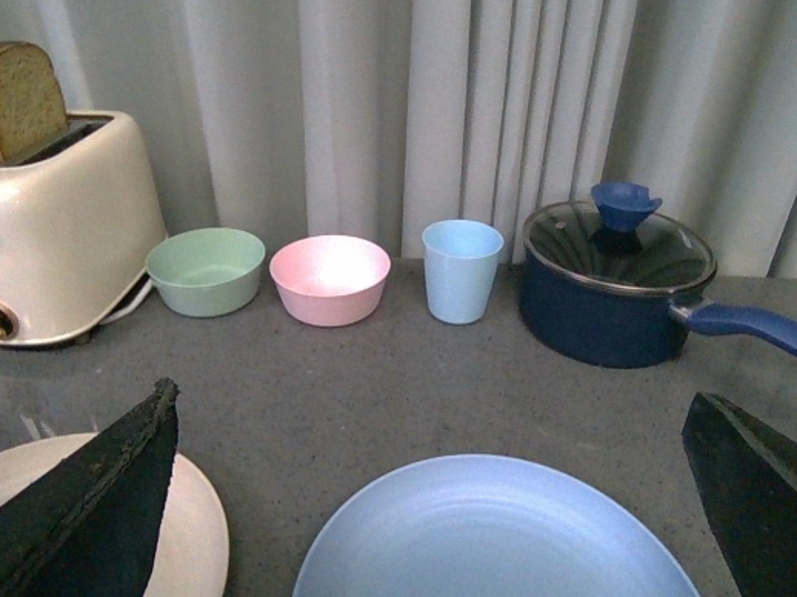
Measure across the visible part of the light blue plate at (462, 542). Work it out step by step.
Actual span ≈ 20.6 cm
Edge pixels: (313, 544), (662, 544)
Apparent span = 662 − 313 = 349 px
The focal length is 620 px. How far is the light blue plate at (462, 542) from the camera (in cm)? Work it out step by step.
Depth = focal length × actual span ÷ apparent span = 620 × 20.6 ÷ 349 = 36.6 cm
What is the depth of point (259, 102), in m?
0.643
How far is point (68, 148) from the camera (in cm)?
54.2
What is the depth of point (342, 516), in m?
0.371
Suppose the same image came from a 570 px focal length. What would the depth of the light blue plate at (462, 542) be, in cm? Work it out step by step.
Depth = focal length × actual span ÷ apparent span = 570 × 20.6 ÷ 349 = 33.6 cm
